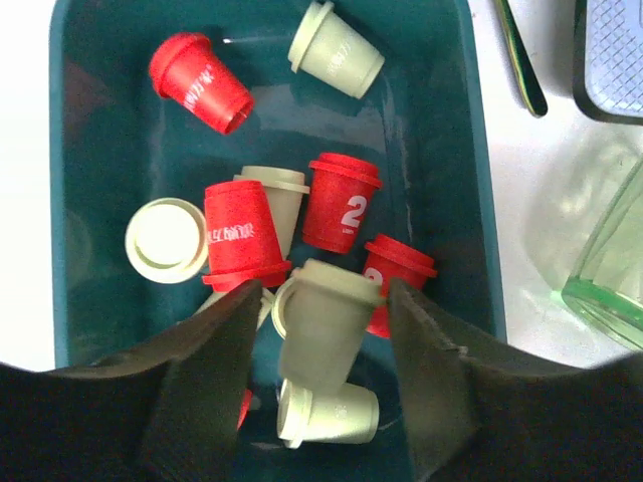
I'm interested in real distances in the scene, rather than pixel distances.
- the point at <230, 191> to the point at <202, 377> straight line: 0.089 m
- measured depth of the point at <139, 231>: 0.164 m
- the point at <302, 374> distance from lens: 0.130 m
